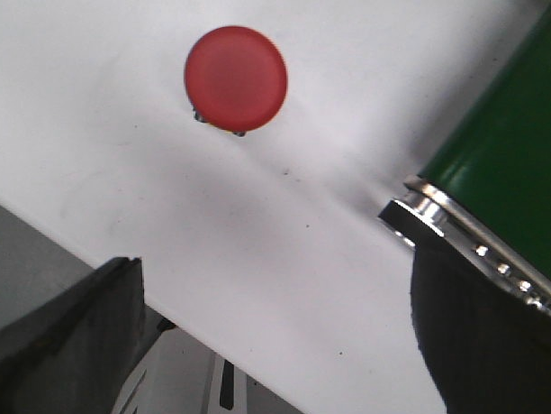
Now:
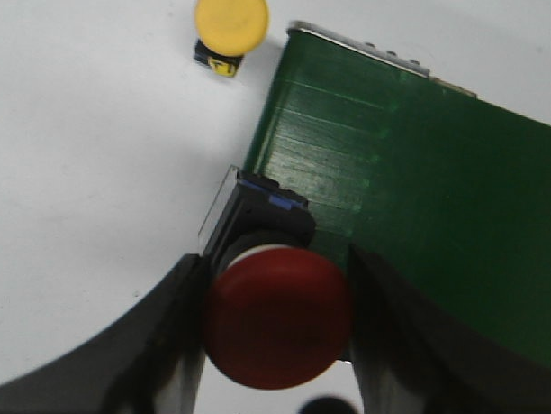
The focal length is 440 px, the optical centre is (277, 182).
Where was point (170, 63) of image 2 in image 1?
out of view
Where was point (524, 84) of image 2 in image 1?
out of view
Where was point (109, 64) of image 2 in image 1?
out of view
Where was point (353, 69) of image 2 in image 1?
out of view
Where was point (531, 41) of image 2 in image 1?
out of view
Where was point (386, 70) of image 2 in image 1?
out of view
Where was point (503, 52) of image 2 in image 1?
out of view
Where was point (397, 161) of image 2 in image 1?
out of view
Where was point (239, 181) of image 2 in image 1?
moved
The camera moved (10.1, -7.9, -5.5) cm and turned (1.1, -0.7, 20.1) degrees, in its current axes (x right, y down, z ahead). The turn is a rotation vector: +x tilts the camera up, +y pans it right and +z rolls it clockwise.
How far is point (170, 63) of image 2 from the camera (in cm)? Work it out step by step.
Same point in image 1: out of view, so can't triangulate
Estimated depth ~ 29.2 cm
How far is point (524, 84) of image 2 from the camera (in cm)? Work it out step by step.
Same point in image 1: out of view, so can't triangulate
Estimated depth ~ 33.1 cm
